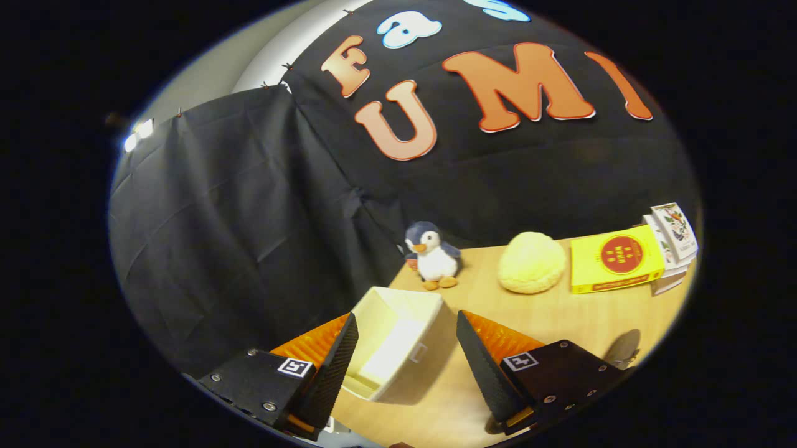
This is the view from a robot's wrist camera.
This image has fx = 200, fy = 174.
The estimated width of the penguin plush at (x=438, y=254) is 0.117 meters.
